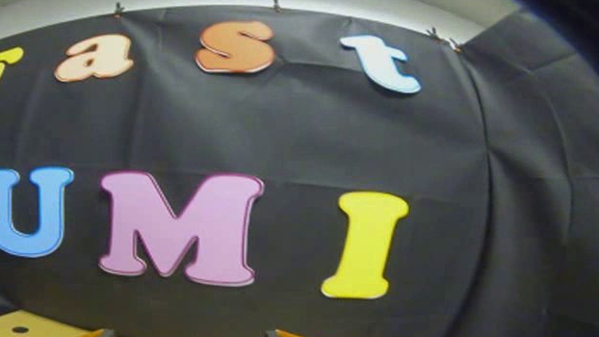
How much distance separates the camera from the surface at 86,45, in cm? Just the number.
63.7
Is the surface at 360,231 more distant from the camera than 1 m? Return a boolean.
False
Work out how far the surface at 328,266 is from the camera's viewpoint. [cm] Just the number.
63.1
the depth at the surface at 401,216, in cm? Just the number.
67.6
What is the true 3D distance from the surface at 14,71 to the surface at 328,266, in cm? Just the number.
107.5
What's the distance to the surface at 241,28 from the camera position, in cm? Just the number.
70.5
